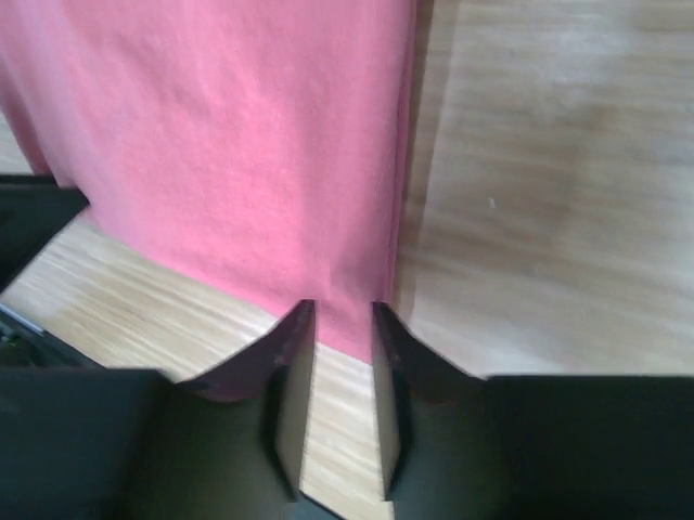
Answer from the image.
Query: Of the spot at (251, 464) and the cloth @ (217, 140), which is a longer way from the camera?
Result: cloth @ (217, 140)
